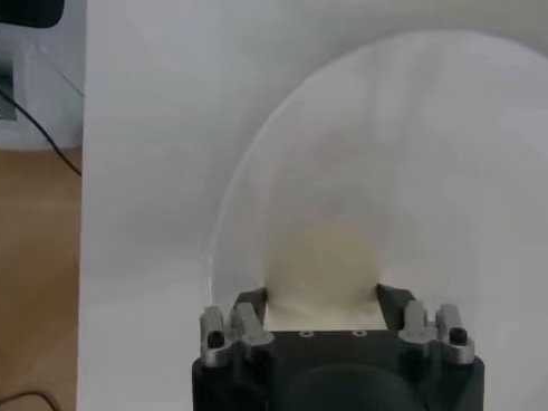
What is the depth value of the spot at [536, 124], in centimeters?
23.6 centimeters.
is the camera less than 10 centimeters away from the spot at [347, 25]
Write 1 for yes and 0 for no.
0
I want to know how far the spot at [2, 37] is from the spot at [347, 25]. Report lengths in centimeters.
70.7 centimeters.
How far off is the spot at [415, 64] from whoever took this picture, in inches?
8.7 inches.
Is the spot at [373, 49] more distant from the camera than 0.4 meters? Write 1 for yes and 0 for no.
0
